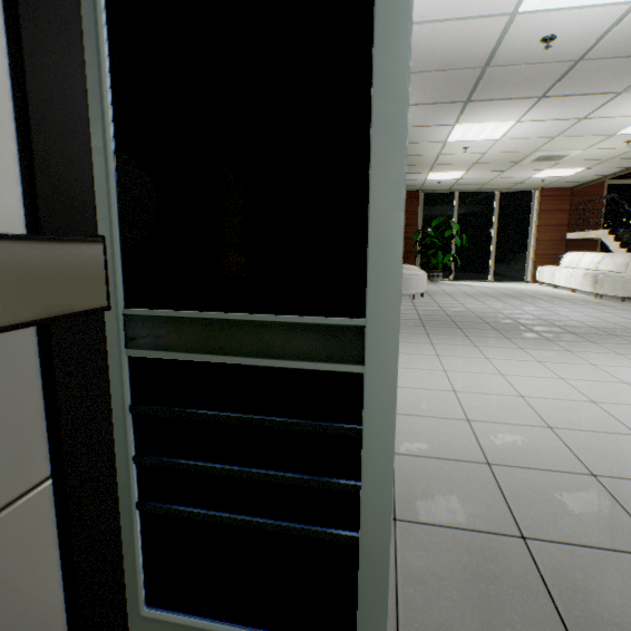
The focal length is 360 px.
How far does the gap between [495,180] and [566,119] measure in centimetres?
531

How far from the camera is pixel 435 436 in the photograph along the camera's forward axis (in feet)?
7.21

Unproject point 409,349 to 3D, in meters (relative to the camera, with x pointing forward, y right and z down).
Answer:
(4.07, 1.08, 0.38)

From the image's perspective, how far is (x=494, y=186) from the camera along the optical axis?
11873 mm

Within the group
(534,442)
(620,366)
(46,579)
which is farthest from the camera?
(620,366)

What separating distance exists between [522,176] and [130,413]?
12147 millimetres

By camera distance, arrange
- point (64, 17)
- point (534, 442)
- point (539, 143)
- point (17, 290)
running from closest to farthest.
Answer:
1. point (17, 290)
2. point (64, 17)
3. point (534, 442)
4. point (539, 143)

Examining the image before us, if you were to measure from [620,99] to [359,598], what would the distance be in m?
6.97

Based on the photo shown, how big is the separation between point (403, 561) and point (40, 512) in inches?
45.5

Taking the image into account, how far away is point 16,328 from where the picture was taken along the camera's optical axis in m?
0.68

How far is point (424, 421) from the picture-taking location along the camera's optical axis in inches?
93.6

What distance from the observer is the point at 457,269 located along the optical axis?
43.2 ft

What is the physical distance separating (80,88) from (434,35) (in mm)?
3962

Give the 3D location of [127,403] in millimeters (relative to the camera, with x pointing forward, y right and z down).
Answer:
(966, -495, 229)

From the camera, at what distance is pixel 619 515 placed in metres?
1.55

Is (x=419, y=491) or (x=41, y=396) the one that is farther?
(x=419, y=491)

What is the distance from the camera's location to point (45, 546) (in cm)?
84

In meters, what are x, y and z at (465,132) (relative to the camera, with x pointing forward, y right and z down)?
(6.39, 2.78, -3.40)

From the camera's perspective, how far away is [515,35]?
3448mm

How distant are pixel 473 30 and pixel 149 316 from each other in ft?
14.0

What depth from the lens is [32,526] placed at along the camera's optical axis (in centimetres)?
80

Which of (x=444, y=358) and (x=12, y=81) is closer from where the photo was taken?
(x=12, y=81)

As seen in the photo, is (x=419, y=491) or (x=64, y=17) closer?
(x=64, y=17)
